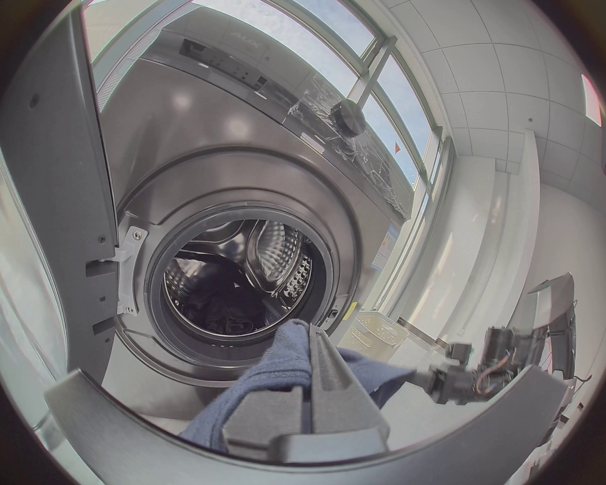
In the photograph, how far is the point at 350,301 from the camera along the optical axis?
370mm

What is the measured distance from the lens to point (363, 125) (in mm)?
218

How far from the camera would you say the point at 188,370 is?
21.7 cm

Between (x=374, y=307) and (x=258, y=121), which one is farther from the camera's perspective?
(x=374, y=307)

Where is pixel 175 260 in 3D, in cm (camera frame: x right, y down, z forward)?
(-38.5, 5.7, 41.6)

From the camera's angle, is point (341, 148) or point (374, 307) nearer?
point (341, 148)

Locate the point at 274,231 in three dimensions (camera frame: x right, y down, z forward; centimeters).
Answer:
(-9.6, -3.7, 55.5)

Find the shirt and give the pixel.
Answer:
(284,366)

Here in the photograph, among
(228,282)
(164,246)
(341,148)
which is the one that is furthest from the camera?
(228,282)

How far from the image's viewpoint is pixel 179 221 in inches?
6.47

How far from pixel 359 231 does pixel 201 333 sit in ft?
1.249

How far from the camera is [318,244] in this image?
0.270 meters

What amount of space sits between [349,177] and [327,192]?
0.046m

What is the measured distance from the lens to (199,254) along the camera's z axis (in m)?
0.440

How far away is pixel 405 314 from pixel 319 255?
2456 millimetres

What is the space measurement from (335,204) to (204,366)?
38.0 cm

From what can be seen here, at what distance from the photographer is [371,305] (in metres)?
1.890

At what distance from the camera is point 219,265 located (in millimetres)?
479
